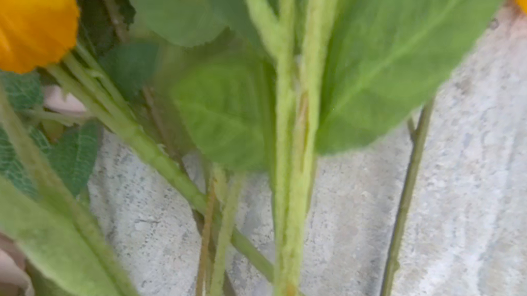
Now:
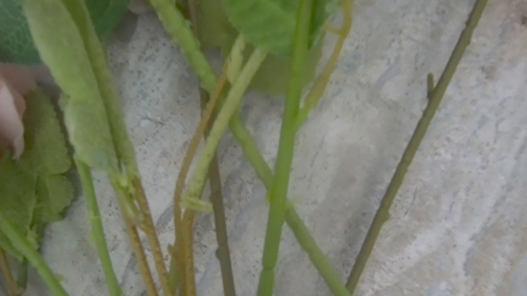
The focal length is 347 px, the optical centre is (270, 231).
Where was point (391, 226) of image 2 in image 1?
[401, 267]
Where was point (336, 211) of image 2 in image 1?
[345, 265]
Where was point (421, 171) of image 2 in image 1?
[418, 204]
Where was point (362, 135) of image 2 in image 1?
[353, 184]
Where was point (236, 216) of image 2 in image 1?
[252, 294]
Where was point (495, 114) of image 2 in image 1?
[479, 129]
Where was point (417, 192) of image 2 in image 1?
[419, 226]
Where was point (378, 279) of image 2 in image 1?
out of view
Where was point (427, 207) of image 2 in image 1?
[432, 239]
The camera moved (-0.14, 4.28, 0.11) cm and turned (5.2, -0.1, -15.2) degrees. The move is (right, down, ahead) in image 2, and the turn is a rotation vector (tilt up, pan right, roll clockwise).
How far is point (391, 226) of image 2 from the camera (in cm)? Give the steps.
Same point in image 1: (401, 267)
Lens distortion: small
Without the rotation = (401, 267) rotated by (-5.2, 0.1, 15.2) degrees = (386, 333)
Disparity in y = 333 − 226 = 107 px
Pixels from centre = 333 − 231 = 102 px
Depth = (focal length × move down − pixels from centre × move ahead) ÷ disparity = (347 × 4.28 − 102 × 0.11) ÷ 107 = (1485.16 − 11.22) ÷ 107 = 1473.94 ÷ 107 = 13.8 cm
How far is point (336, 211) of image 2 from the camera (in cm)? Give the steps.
Same point in image 1: (345, 265)
Lens distortion: small
Without the rotation = (345, 265) rotated by (-5.2, 0.1, 15.2) degrees = (331, 316)
Disparity in y = 316 − 211 = 105 px
Pixels from centre = 316 − 231 = 85 px
Depth = (focal length × move down − pixels from centre × move ahead) ÷ disparity = (347 × 4.28 − 85 × 0.11) ÷ 105 = (1485.16 − 9.35) ÷ 105 = 1475.81 ÷ 105 = 14.1 cm
